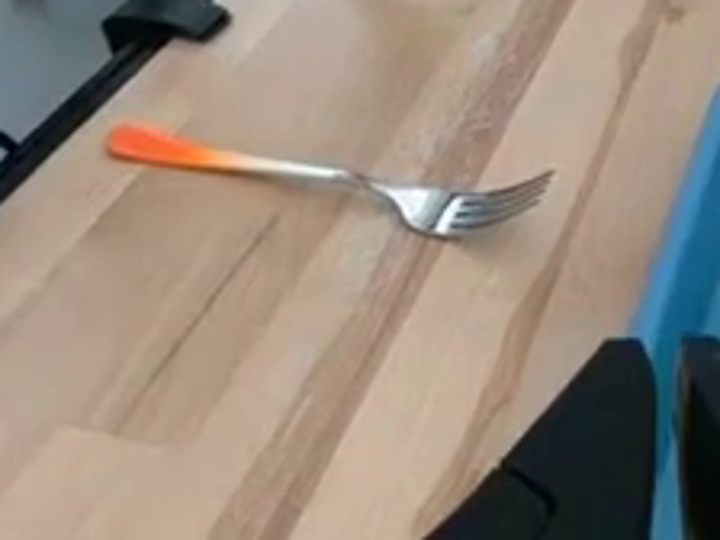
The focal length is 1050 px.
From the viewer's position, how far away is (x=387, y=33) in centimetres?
53.0

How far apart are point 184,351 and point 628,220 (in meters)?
0.176

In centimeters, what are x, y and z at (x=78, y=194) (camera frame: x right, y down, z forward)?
(-11.5, -3.3, 46.4)

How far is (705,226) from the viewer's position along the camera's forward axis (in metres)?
0.377

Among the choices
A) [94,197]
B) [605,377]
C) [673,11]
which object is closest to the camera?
[605,377]

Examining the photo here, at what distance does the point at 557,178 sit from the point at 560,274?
5.8cm

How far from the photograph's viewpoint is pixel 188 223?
444mm

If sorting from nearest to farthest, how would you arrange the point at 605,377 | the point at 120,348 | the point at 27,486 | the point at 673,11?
the point at 605,377 < the point at 27,486 < the point at 120,348 < the point at 673,11

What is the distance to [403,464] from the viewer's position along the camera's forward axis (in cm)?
34.3

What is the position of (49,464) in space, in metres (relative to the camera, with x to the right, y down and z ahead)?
(-0.097, 0.062, 0.365)

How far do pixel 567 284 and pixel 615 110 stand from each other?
4.48 inches

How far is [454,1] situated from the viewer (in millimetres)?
544

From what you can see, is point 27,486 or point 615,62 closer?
point 27,486

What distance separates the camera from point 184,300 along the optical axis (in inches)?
16.21

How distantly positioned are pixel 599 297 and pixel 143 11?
29.9cm

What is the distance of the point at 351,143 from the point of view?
46.8 cm

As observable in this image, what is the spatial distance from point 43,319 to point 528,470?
1.187 feet

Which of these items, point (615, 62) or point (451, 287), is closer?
point (451, 287)

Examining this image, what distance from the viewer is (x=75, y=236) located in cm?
44.6

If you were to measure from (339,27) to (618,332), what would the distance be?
0.811ft

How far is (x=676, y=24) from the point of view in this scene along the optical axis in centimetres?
50.6

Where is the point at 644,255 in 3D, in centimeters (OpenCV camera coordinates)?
(11.1, -0.5, 39.4)

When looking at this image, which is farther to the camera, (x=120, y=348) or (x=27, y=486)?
(x=120, y=348)
